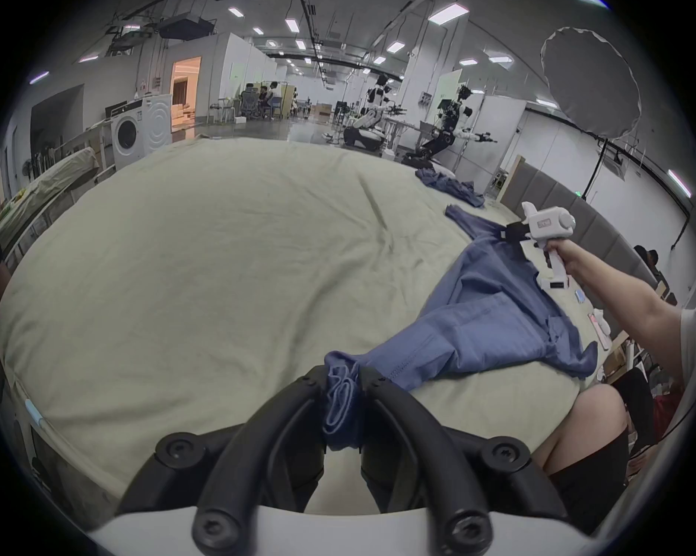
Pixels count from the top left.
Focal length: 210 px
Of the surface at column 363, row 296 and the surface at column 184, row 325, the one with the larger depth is the surface at column 363, row 296.
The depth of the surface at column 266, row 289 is 21.1 cm.
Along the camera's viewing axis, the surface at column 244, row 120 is 424.3 cm out.
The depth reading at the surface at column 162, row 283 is 17.7 cm.
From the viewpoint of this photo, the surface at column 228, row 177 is 40.0 cm away.
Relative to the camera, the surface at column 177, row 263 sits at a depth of 20.1 cm.
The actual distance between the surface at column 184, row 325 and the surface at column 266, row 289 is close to 9.3 cm.
